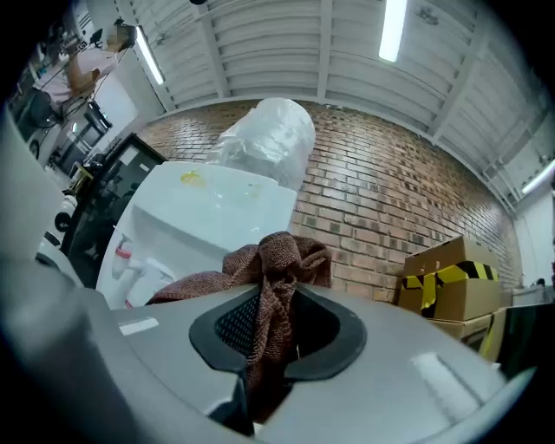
Q1. Can you tell if the spot at pixel (171, 276) is closer to the camera than the spot at pixel (197, 161)?
(A) Yes (B) No
A1. A

Q2. Is the spot at pixel (163, 271) more in the foreground than the spot at pixel (258, 160)?
(A) Yes (B) No
A2. A

Q3. Who's closer to the camera, the spot at pixel (319, 110) or the spot at pixel (224, 159)?
(A) the spot at pixel (224, 159) (B) the spot at pixel (319, 110)
A3. A

